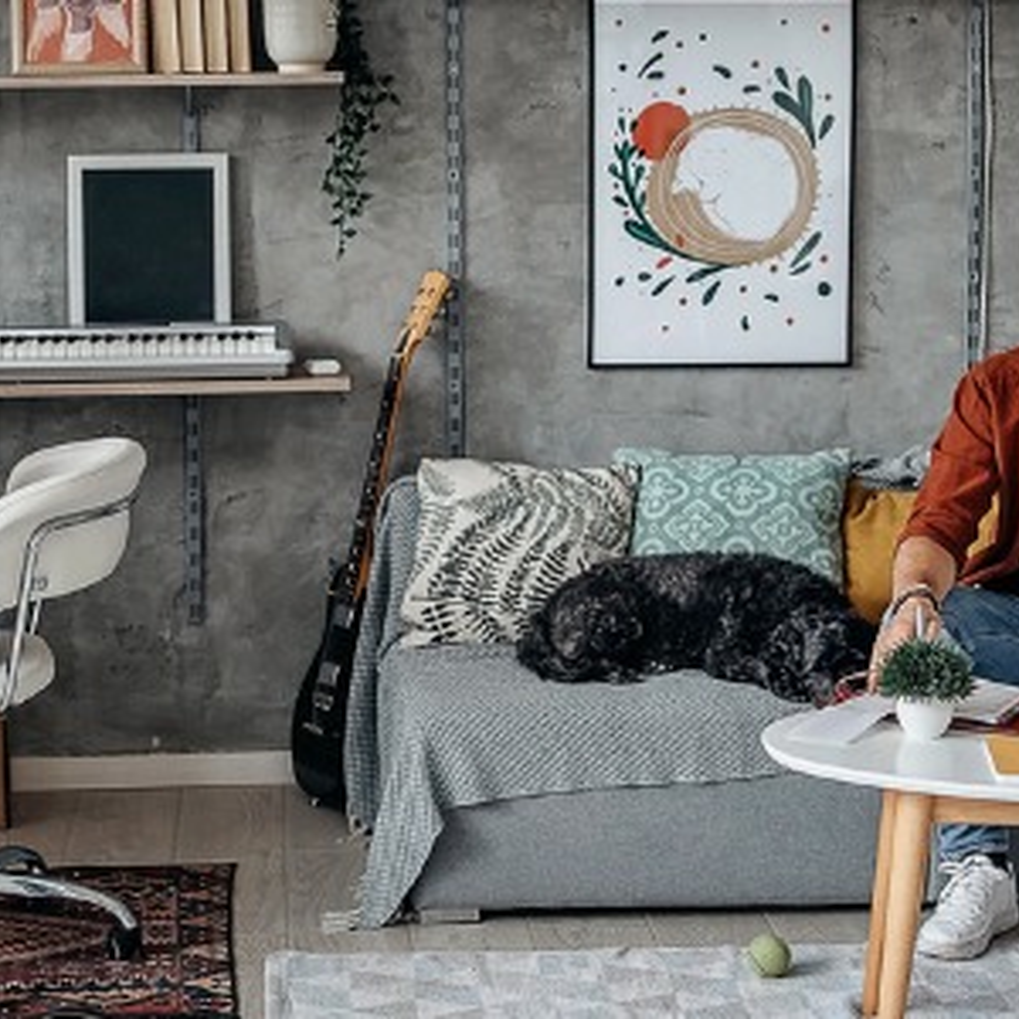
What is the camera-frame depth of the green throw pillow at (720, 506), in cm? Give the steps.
Edges: (615, 460), (853, 460)
Physical span across the line of sight ≈ 39.9 cm
Span in the image = 853 − 615 = 238 px
Focal length ≈ 3050 px
Depth = focal length × physical span / span in the image = 3050 × 39.9 / 238 = 511.3 cm
